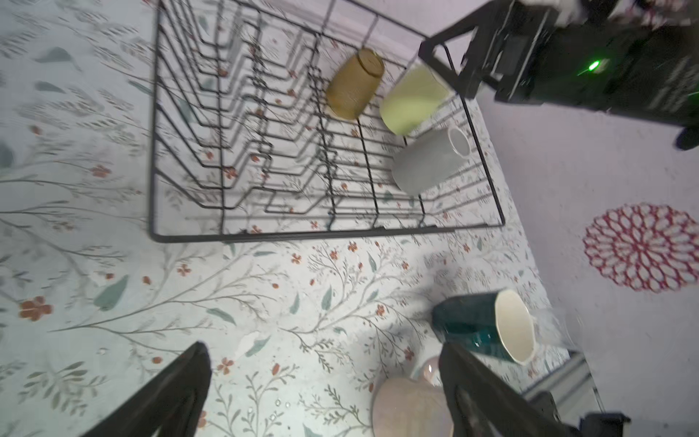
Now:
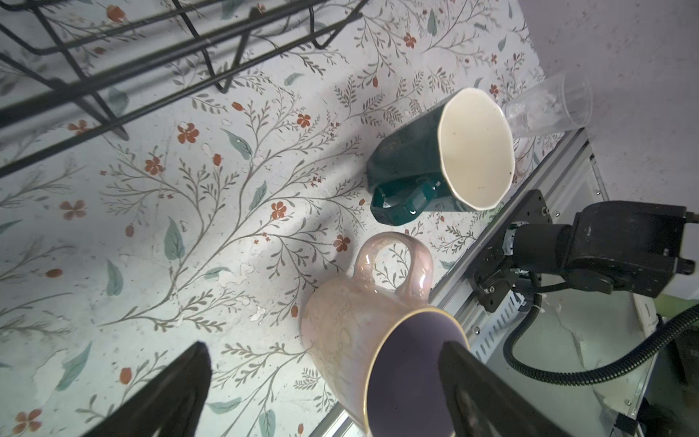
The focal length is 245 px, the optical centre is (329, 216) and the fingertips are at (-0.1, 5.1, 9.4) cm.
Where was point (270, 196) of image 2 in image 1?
[378, 299]
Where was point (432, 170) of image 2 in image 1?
[488, 324]
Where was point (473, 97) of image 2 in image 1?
[513, 296]
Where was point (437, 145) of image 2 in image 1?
[494, 311]
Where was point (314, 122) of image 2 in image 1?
[409, 268]
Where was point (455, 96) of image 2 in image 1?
[504, 291]
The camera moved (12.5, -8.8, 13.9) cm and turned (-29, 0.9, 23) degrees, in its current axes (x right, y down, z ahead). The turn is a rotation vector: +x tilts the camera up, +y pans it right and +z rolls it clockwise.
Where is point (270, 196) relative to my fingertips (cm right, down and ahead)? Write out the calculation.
In image 1: (378, 299)
Lens distortion: small
Without the rotation = (378, 299) rotated by (29, -0.9, -23) degrees = (376, 150)
Parallax in x = 376 - 270 = 106 px
Pixels from centre = 376 - 329 = 47 px
Depth = (focal length * move right - pixels from centre * move ahead) / parallax = (245 * 12.5 - 47 * 13.9) / 106 = (3062.5 - 653.3) / 106 = 2409.2 / 106 = 22.7 cm
Right of the camera = (x - centre x) * depth / focal length = (270 - 329) * 22.7 / 245 = -5.5 cm
Down from the camera = (y - centre y) * depth / focal length = (196 - 216) * 22.7 / 245 = -1.9 cm
From the fingertips = (right, down, depth) - fingertips = (-5.5, -1.9, 22.7) - (-0.1, 5.1, 9.4) = (-5.4, -7.0, 13.3) cm
Between the fingers? no
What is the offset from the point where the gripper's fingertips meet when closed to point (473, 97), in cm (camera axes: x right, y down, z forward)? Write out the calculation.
In image 1: (513, 296)
Lens distortion: small
Without the rotation = (513, 296) rotated by (29, -0.9, -23) degrees = (506, 92)
Parallax in x = 506 - 473 = 33 px
Pixels from centre = 506 - 329 = 177 px
Depth = (focal length * move right - pixels from centre * move ahead) / parallax = (245 * 12.5 - 177 * 13.9) / 33 = (3062.5 - 2460.3) / 33 = 602.2 / 33 = 18.2 cm
Right of the camera ≈ 10.8 cm
Down from the camera ≈ -8.4 cm
From the fingertips = (right, down, depth) - fingertips = (10.8, -8.4, 18.2) - (-0.1, 5.1, 9.4) = (10.9, -13.5, 8.8) cm
Between the fingers? no
